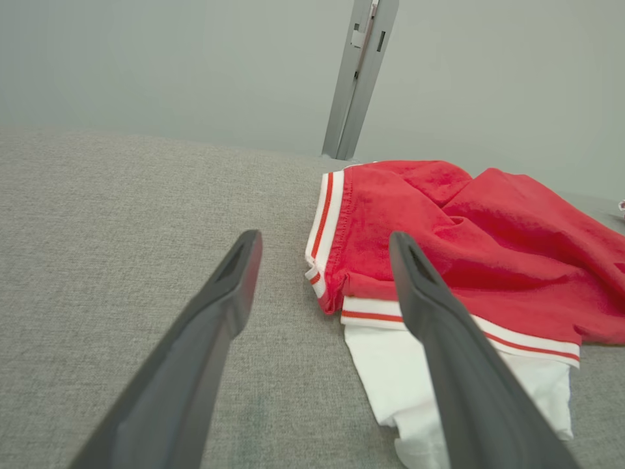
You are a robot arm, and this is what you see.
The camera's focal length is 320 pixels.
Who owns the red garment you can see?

I can't tell from the photo.

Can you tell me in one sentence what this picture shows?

A red garment with white, red-striped trim and some white fabric lies on a grey surface, with two dark gripper fingers in the foreground.

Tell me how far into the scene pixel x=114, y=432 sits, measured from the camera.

Estimated at 52 millimetres.

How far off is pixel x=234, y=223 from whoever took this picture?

248 millimetres, roughly.

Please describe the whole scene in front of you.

My two dark gripper fingers reach in over a grey, fabric-like surface. Towards the right lies a crumpled red garment with red-striped white bands, and white cloth sticks out below it. Behind the surface there is a plain pale backdrop and a grey metal post.

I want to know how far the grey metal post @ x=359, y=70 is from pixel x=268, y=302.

562 millimetres or so.

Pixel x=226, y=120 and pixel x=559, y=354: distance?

I'd say 630 millimetres.

